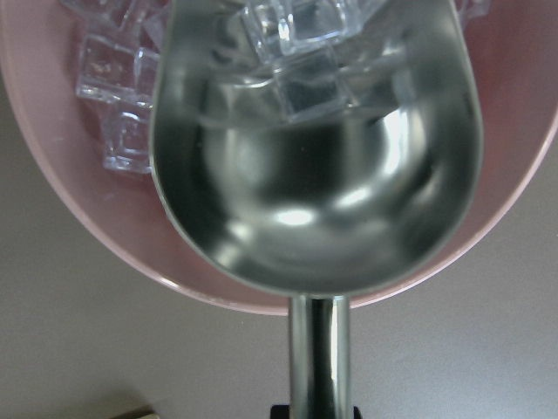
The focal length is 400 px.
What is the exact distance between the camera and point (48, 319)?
256 millimetres

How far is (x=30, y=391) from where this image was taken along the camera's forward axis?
10.54 inches

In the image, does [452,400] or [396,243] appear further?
[452,400]

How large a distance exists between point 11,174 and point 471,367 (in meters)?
0.331

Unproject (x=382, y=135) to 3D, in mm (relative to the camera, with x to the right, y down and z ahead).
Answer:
(35, -25, 138)

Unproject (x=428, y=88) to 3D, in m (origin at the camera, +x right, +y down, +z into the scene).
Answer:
(0.052, -0.042, 0.140)

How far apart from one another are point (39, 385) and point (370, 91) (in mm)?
279

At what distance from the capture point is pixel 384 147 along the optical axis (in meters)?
0.138

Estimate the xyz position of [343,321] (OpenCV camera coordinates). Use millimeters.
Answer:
(17, 31, 111)

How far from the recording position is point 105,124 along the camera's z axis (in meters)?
0.169

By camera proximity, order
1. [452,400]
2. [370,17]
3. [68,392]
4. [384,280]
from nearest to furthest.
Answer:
[384,280] < [370,17] < [68,392] < [452,400]

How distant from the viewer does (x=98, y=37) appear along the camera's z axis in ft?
0.521

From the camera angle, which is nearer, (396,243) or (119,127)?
(396,243)

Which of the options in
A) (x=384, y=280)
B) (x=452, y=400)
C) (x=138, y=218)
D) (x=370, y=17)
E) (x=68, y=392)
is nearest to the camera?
(x=384, y=280)

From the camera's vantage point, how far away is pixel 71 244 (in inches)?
9.64

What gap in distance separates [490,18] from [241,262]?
0.150 meters

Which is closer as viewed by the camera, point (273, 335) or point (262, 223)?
point (262, 223)

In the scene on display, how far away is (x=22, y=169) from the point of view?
0.758 feet

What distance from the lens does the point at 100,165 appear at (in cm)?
16.5

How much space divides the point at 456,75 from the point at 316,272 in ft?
0.273

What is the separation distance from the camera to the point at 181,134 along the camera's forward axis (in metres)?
0.130

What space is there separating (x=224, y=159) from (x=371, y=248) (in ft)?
0.185

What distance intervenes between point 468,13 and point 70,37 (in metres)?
0.167
